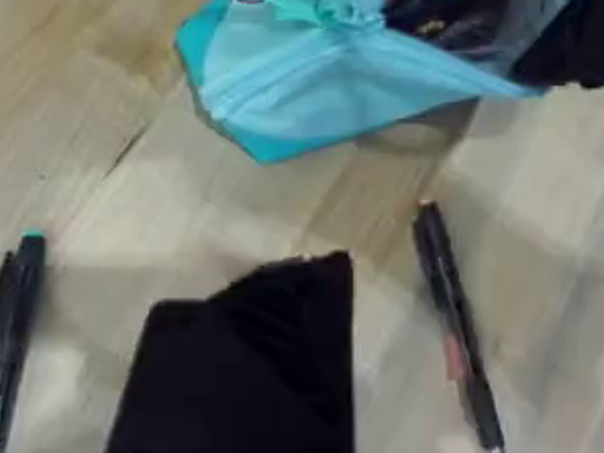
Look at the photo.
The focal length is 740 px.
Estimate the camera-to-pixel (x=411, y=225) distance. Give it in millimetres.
About 385 mm from the camera.
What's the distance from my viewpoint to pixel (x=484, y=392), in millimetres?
Close to 368 mm.
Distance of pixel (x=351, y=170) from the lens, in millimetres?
383 mm or so.
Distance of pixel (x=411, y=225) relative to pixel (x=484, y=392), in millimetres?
Estimated: 92 mm.
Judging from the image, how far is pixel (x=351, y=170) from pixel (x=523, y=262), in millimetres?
They're about 108 mm apart.
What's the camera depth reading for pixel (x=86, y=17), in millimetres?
Close to 361 mm.
